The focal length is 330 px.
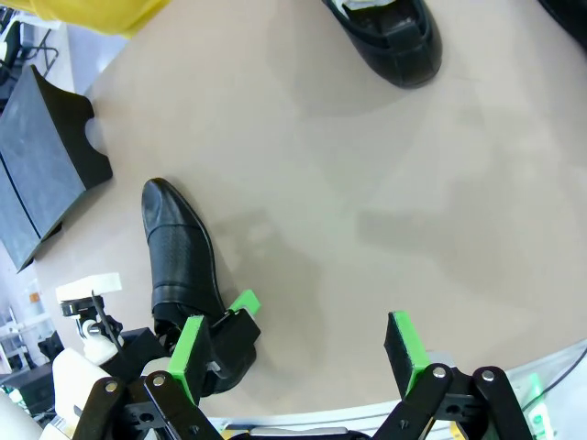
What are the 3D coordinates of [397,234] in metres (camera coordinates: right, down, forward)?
(0.101, 0.007, 0.314)

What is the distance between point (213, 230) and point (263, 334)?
5.60 inches

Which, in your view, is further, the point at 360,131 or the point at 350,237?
the point at 350,237

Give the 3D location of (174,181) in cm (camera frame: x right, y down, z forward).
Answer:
(-15.5, -6.0, 41.3)

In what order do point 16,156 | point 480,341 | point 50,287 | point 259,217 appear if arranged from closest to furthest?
point 480,341, point 259,217, point 16,156, point 50,287

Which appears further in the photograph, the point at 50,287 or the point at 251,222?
the point at 50,287

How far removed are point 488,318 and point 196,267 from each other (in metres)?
0.321

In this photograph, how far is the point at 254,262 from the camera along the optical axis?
1.258ft

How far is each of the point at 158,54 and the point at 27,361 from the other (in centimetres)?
404.4

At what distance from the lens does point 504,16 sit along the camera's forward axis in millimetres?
229

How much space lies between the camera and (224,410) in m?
0.455

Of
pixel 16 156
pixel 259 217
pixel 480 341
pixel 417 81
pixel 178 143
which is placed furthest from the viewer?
pixel 16 156

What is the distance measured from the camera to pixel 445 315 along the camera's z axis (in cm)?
30.6

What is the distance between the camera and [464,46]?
25.4 cm

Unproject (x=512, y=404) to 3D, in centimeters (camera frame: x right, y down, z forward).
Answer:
(6.0, 4.9, 6.8)

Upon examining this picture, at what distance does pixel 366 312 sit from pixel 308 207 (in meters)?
0.126

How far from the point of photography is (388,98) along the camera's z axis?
294mm

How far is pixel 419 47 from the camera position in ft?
0.665

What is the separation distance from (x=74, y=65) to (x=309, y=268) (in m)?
2.295

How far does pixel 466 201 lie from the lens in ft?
0.923

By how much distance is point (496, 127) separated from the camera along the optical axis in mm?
258

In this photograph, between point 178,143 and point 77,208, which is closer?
point 178,143

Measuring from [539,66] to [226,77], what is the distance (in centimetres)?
34.0
